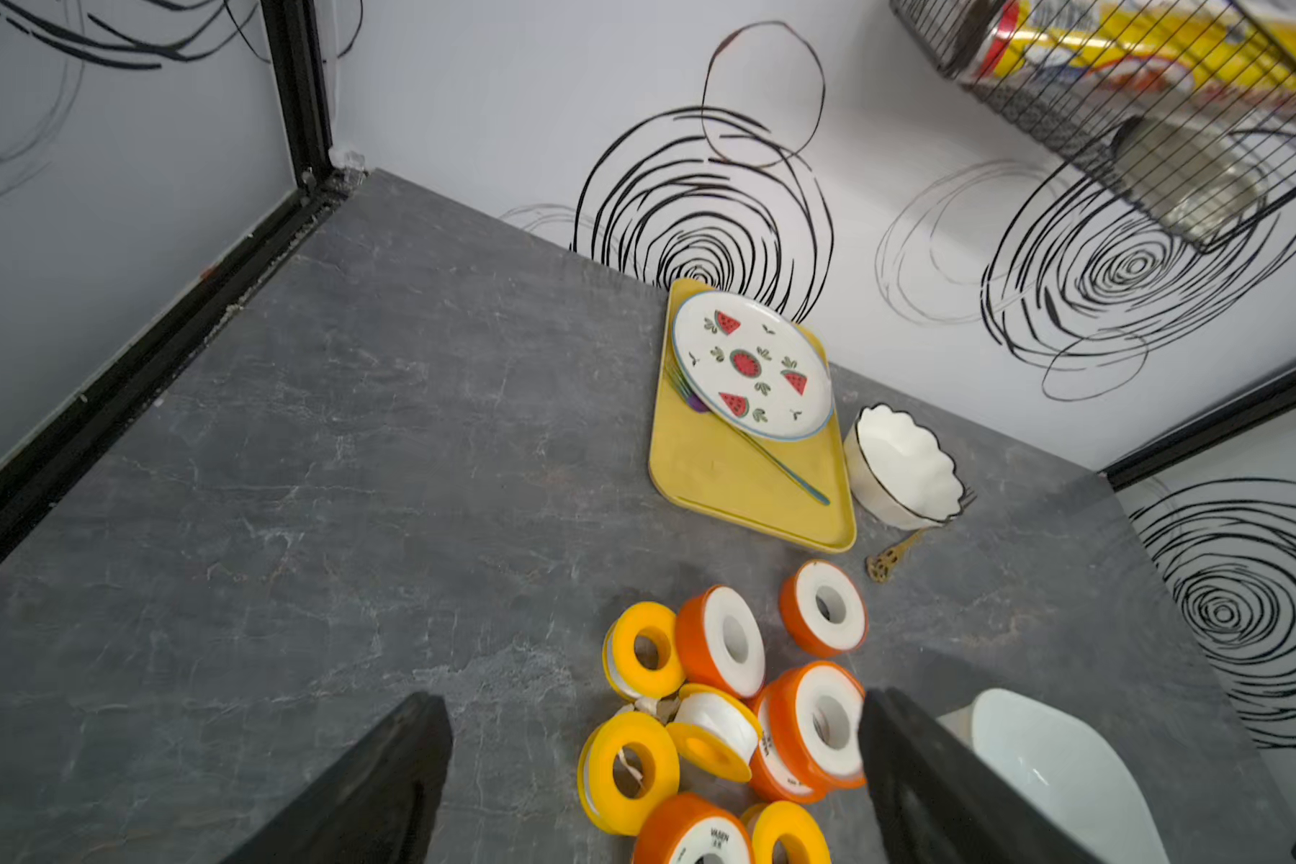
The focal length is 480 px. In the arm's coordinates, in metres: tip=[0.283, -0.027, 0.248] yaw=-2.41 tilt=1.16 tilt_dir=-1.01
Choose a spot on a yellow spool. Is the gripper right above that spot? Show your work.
Yellow spool: at (636, 730)
Spot straight below the gripper: (493, 791)
Gap right in the picture ≈ 0.078 m
Gap up in the picture ≈ 0.030 m
Picture right, in the arm's axes = (cos(yaw), sin(yaw)) = (cos(-2.41), sin(-2.41)) = (-0.744, -0.668)
Picture up, in the arm's axes = (-sin(yaw), cos(yaw)) = (0.668, -0.744)
Move = gap right · picture right + gap up · picture up = 0.078 · (-0.744, -0.668) + 0.030 · (0.668, -0.744) = (-0.038, -0.074) m
Goal = tip + move = (0.283, -0.027) + (-0.038, -0.074) = (0.245, -0.101) m
Distance to move = √((-0.038)² + (-0.074)²) = 0.083 m
Lined up (within 0.02 m)? 0.083 ≥ 0.02, so no
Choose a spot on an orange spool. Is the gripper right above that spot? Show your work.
Orange spool: at (688, 829)
Spot straight below the gripper: (493, 791)
Gap right in the picture ≈ 0.101 m
Gap up in the picture ≈ -0.017 m
Picture right, in the arm's axes = (cos(yaw), sin(yaw)) = (cos(-2.41), sin(-2.41)) = (-0.744, -0.668)
Picture up, in the arm's axes = (-sin(yaw), cos(yaw)) = (0.668, -0.744)
Move = gap right · picture right + gap up · picture up = 0.101 · (-0.744, -0.668) + (-0.017) · (0.668, -0.744) = (-0.087, -0.055) m
Goal = tip + move = (0.283, -0.027) + (-0.087, -0.055) = (0.196, -0.082) m
Distance to move = √((-0.087)² + (-0.055)²) = 0.103 m
Lined up (within 0.02 m)? 0.103 ≥ 0.02, so no
